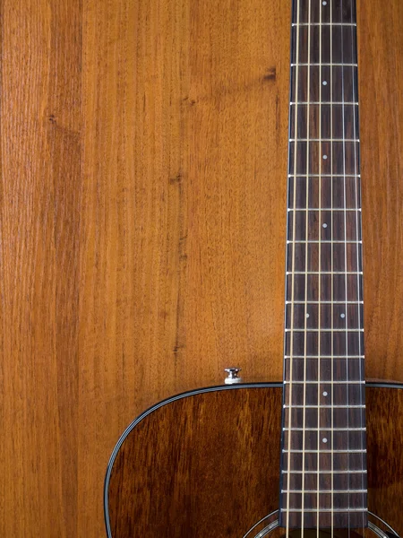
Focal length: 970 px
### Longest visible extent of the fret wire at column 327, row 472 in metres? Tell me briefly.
Estimated 0.057m.

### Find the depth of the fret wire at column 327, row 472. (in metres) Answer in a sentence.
The fret wire at column 327, row 472 sits about 0.647m away.

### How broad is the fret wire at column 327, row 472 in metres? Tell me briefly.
About 0.002m, judging by the image.

